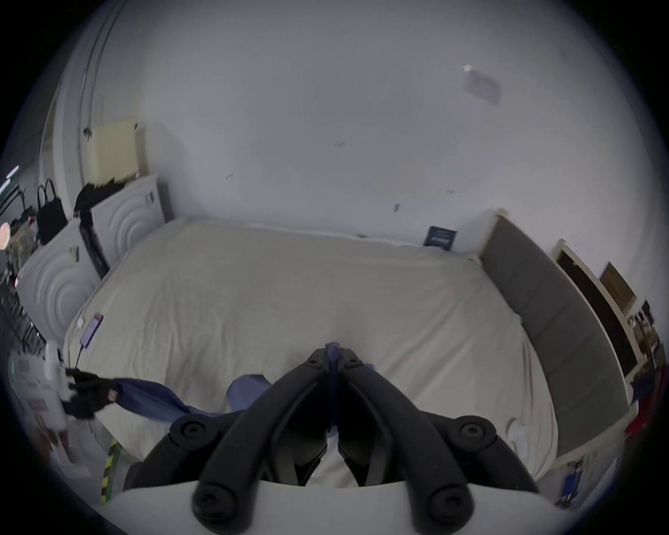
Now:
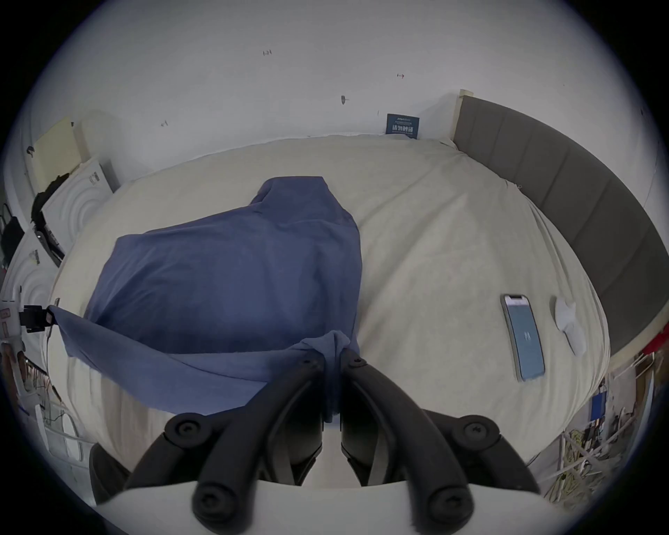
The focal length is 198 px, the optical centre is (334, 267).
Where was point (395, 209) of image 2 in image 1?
[420, 354]
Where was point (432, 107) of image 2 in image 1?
[470, 222]
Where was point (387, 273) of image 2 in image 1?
hidden
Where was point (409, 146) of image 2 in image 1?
[443, 268]
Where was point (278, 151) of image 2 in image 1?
[336, 258]
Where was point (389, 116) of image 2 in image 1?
[431, 228]
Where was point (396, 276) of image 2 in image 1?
hidden
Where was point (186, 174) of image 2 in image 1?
[250, 251]
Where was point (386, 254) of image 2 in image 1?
[407, 391]
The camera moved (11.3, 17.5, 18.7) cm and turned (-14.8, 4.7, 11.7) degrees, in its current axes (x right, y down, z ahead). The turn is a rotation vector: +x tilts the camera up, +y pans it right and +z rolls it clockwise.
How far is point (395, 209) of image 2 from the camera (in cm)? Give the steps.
In image 1: (420, 354)
Lens distortion: too large to triangulate
Estimated depth ≈ 36.9 cm
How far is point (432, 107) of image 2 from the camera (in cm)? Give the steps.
In image 1: (470, 222)
Lens distortion: too large to triangulate
Estimated depth ≈ 71.9 cm
